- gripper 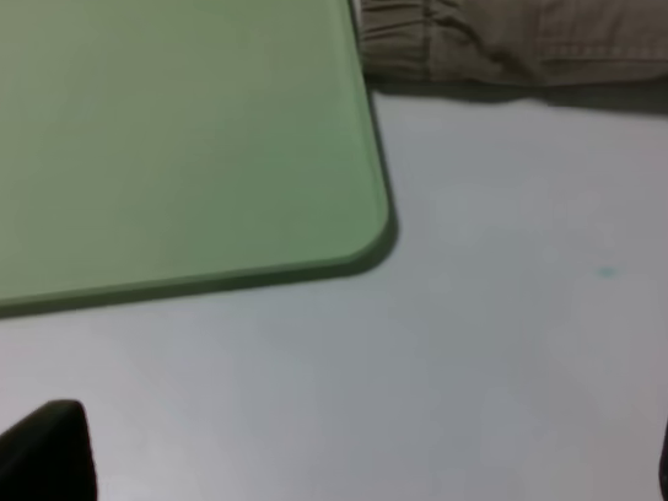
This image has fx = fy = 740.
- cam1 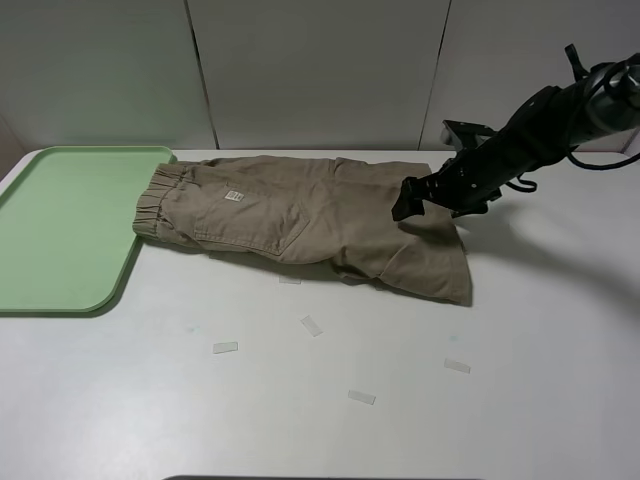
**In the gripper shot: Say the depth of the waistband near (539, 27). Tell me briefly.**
42.1 cm.

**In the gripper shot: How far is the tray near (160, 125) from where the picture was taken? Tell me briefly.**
The depth is 43.9 cm.

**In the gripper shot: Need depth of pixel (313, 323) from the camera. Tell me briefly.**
Maybe 37.5 cm.

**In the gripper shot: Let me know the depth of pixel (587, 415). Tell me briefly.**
Somewhere near 34.8 cm.

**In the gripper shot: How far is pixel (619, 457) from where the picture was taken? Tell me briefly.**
The camera is 33.8 cm from pixel (619, 457).

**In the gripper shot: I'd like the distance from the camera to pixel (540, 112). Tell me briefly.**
About 44.7 cm from the camera.

